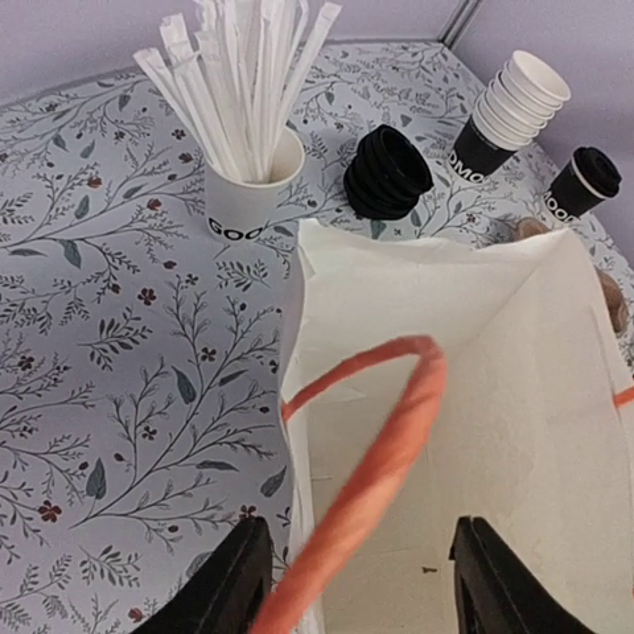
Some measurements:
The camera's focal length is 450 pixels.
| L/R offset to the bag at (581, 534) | 0.086 m right |
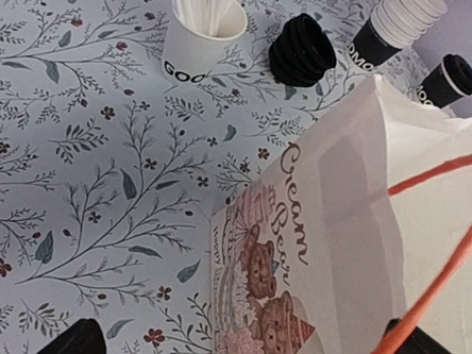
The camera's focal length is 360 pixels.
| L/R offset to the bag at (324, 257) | 0.041 m right |
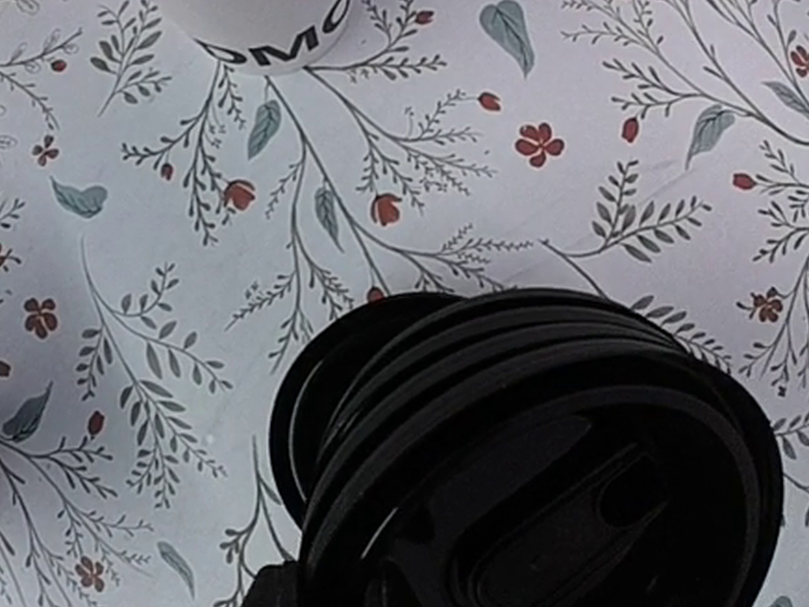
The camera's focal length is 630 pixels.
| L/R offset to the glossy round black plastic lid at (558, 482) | 0.042 m right |
